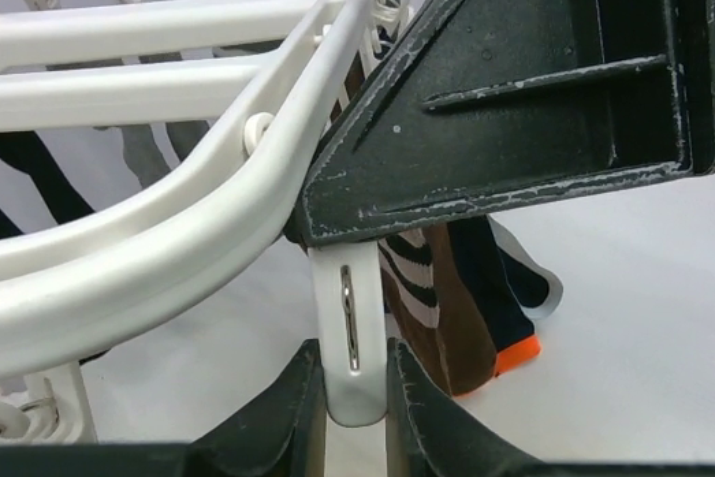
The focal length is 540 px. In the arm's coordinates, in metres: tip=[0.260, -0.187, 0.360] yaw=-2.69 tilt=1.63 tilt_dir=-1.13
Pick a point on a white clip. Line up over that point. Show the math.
White clip: pixel (347, 280)
Where the gripper would land: (356, 353)
Offset right in the picture ≈ 0.007 m
Offset up in the picture ≈ -0.006 m (measured in the arm's xy plane; from this camera angle, the point appears above the landing spot)
Picture right, in the arm's axes = (cos(yaw), sin(yaw)) = (cos(-2.69), sin(-2.69)) = (-0.900, -0.436)
Picture up, in the arm's axes = (-sin(yaw), cos(yaw)) = (0.436, -0.900)
Move = offset right × picture right + offset up × picture up = 0.007 × (-0.900, -0.436) + (-0.006) × (0.436, -0.900) = (-0.009, 0.002) m
Target = tip + move = (0.260, -0.187) + (-0.009, 0.002) = (0.251, -0.185) m
Length of the move = √((-0.009)² + 0.002²) = 0.009 m
Lined up to begin with (within 0.02 m)? 0.009 < 0.02, so yes
